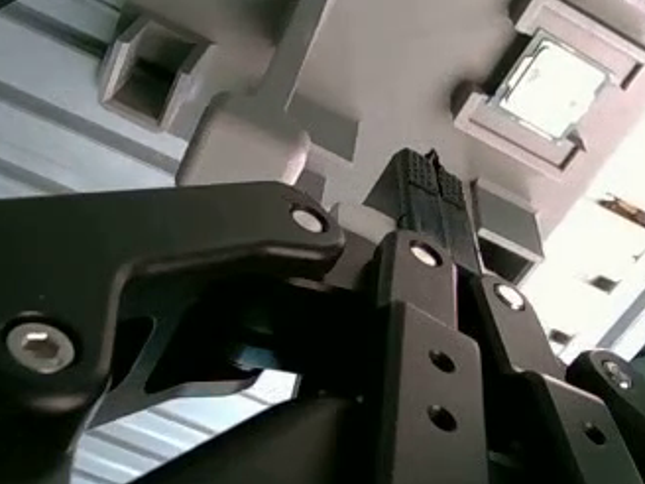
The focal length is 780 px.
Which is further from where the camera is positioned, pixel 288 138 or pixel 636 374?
pixel 288 138

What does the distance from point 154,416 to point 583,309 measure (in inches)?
10.04

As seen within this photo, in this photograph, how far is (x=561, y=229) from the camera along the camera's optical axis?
1.224 ft

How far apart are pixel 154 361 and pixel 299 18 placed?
0.664ft

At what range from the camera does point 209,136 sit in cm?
20.3

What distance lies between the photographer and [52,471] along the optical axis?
0.074 metres

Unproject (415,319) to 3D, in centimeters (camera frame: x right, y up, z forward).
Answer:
(1.2, -1.0, 10.0)

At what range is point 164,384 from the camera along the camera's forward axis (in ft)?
0.347

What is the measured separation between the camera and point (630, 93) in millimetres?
326

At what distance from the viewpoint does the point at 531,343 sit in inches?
4.66

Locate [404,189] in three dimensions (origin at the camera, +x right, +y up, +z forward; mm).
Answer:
(17, 10, 157)

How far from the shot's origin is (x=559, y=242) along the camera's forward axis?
37.7cm

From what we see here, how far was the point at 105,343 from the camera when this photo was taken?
7.7 centimetres

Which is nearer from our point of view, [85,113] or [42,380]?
[42,380]

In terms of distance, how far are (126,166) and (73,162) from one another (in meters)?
0.026

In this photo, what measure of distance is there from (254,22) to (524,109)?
11.8 cm

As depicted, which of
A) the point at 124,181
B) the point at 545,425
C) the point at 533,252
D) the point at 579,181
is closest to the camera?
the point at 545,425

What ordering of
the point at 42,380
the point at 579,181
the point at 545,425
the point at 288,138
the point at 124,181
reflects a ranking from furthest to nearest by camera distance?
the point at 124,181
the point at 579,181
the point at 288,138
the point at 545,425
the point at 42,380

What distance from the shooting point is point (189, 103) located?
1.147ft

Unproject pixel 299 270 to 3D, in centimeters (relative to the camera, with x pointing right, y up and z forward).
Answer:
(-0.3, -0.4, 11.0)

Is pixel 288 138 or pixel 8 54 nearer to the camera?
pixel 288 138
